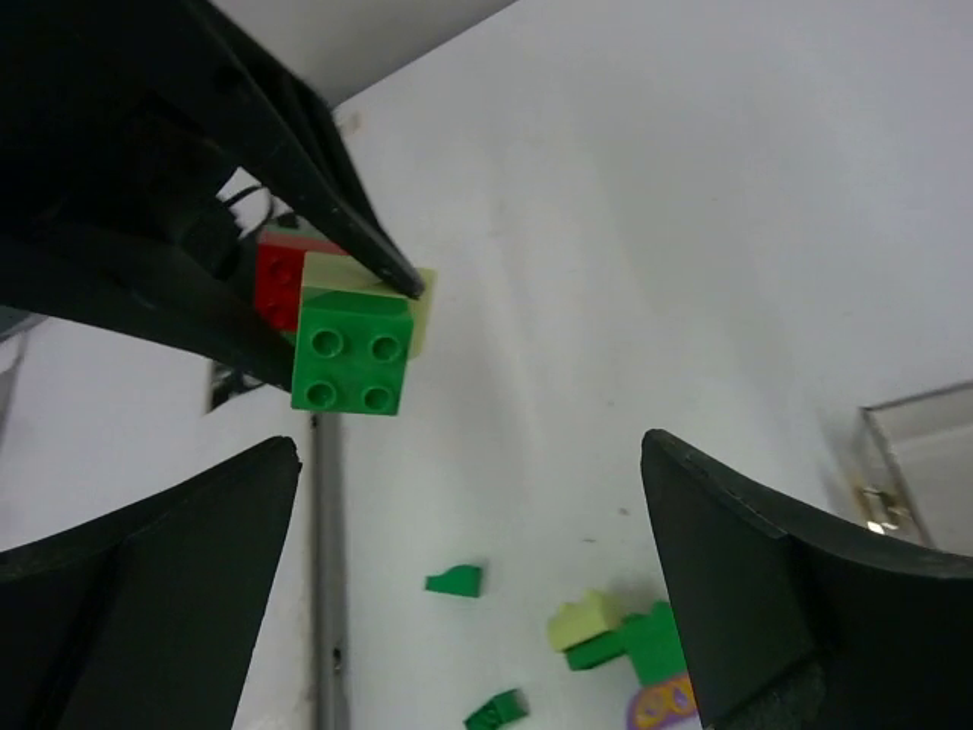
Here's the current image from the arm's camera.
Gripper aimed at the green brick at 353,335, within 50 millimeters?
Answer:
Yes
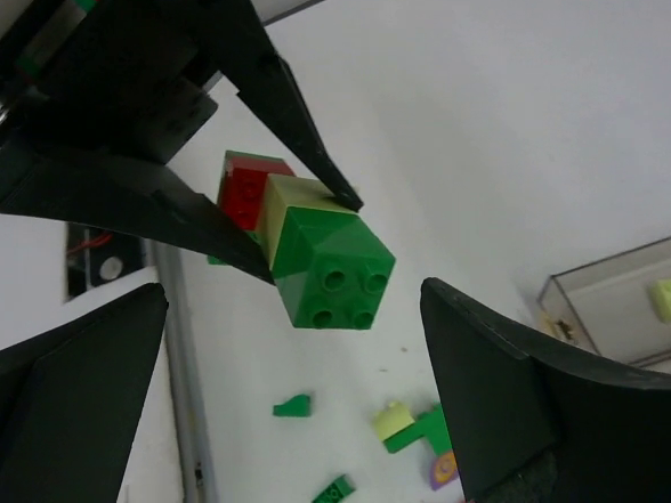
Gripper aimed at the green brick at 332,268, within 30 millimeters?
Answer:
Yes
